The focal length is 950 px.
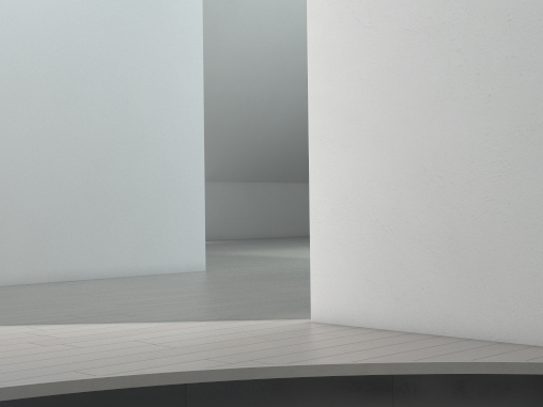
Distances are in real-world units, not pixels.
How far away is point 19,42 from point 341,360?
4.07 meters

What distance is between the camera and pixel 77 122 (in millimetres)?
6700

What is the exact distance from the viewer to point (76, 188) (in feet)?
21.9

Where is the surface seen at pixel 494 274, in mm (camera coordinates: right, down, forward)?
(828, 263, 3620)

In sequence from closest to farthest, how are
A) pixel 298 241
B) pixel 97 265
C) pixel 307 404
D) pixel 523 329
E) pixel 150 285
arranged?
pixel 307 404 < pixel 523 329 < pixel 150 285 < pixel 97 265 < pixel 298 241

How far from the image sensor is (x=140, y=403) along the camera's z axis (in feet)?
9.52

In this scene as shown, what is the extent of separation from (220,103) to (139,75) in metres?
5.82

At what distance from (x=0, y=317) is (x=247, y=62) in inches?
330

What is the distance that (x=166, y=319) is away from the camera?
4312 mm

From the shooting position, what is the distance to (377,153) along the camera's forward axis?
13.1 ft

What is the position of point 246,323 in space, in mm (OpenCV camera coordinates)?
(-113, 528, 4188)

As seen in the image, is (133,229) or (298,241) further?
(298,241)

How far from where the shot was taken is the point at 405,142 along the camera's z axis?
3885mm

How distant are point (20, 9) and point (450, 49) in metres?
3.63

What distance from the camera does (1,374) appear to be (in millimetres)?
2896

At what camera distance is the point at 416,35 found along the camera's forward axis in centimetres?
385

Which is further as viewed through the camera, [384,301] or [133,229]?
[133,229]

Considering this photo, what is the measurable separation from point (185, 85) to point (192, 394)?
15.7 ft

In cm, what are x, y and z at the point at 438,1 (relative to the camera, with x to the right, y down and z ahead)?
(65, -79, 377)

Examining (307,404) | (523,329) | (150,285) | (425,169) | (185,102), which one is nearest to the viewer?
(307,404)

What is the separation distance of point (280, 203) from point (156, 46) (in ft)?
28.7

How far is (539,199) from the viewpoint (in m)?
3.50

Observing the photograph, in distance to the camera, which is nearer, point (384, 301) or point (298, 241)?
point (384, 301)
